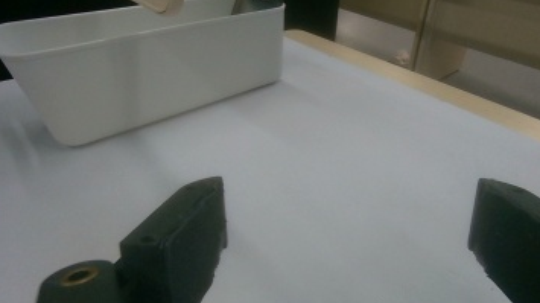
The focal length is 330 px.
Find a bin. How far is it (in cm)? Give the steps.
Location: (146, 66)
Opposite edges: (20, 87), (280, 51)
Span in pixels = sqrt((280 - 20)^2 + (87 - 51)^2) = 262 px
True span: about 25.3 cm
Depth = focal length * true span / span in pixels = 330 * 25.3 / 262 = 31.9 cm
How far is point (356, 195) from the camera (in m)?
0.28
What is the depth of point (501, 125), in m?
0.38
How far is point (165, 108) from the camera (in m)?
0.35
